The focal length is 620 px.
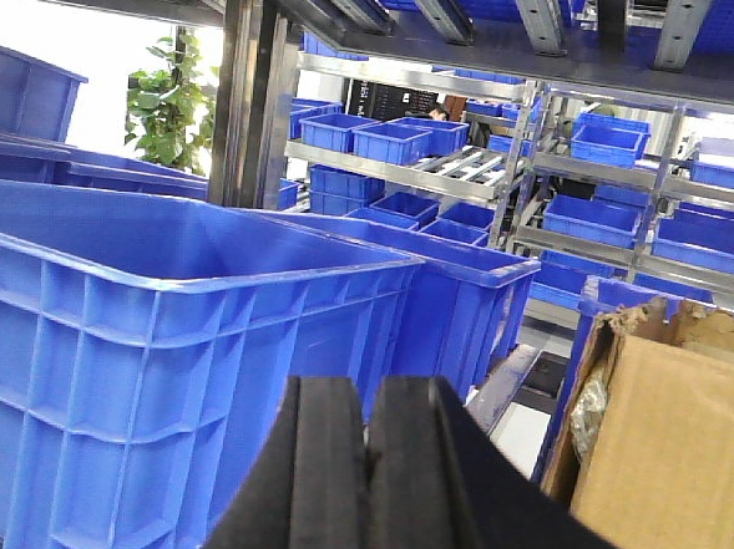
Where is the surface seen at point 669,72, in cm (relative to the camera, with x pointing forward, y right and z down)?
(82.7, 40.3, -27.0)

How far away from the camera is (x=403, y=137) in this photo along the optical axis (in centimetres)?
250.1

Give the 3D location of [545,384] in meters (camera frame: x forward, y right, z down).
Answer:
(0.980, 0.278, 0.171)

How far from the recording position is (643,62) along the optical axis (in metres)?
0.83

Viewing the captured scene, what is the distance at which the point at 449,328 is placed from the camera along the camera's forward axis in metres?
0.66

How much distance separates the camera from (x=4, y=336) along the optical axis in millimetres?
309

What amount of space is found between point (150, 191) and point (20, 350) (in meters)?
0.65

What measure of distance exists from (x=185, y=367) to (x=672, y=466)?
23.6cm

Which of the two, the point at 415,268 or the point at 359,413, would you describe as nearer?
the point at 359,413

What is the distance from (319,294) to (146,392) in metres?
0.15

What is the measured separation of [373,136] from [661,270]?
3.703ft

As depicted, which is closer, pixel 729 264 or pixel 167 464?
pixel 167 464

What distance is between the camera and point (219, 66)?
914mm

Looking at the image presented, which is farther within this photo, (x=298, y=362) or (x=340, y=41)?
(x=340, y=41)

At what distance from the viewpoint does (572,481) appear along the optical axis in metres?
0.34

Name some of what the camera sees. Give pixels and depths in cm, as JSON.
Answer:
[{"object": "large blue bin", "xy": [153, 349], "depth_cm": 28.5}, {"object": "cardboard box", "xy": [664, 462], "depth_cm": 29.8}]

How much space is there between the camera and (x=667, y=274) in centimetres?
212.1

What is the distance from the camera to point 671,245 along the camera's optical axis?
2.11 metres
